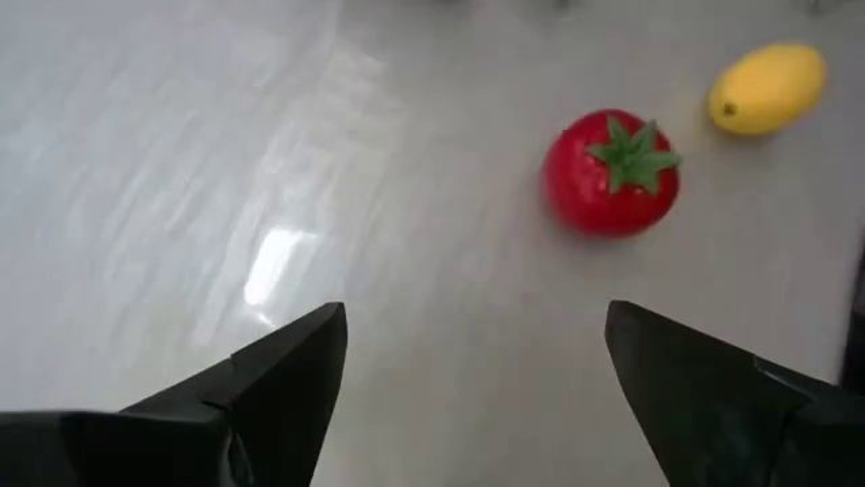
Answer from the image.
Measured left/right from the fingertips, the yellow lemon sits 183 mm to the right.
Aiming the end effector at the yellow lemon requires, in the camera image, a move up.
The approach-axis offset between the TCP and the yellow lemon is 175 mm.
